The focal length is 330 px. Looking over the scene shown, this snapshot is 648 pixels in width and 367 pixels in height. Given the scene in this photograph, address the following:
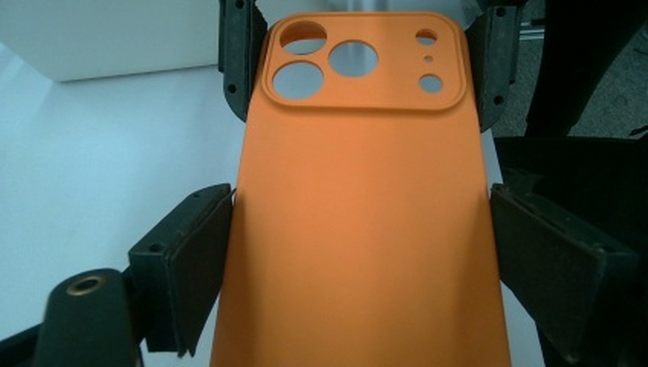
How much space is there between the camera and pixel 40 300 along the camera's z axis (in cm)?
20.6

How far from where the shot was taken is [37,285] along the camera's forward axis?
21.2cm

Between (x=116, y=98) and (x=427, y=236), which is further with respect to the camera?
(x=116, y=98)

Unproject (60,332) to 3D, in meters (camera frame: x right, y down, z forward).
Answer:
(-0.039, 0.022, 0.049)

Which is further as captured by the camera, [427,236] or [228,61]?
[228,61]

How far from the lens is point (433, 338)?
0.077 meters

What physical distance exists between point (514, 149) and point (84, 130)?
18.02 inches

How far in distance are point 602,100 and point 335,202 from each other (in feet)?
4.007

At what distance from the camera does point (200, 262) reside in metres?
0.073

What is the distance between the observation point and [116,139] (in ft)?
0.863

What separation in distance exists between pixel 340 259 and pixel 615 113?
1211 millimetres

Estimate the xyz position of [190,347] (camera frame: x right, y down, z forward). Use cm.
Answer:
(-2.8, 3.4, 6.9)

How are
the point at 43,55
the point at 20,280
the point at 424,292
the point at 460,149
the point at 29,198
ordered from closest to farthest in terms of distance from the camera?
the point at 424,292 → the point at 460,149 → the point at 20,280 → the point at 29,198 → the point at 43,55

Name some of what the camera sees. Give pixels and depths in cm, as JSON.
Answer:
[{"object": "case", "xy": [359, 199], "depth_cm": 10.0}]

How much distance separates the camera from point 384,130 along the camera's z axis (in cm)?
10.7

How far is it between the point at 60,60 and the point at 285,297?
1.035 ft

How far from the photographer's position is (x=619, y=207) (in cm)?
22.3

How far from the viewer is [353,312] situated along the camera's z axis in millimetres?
80
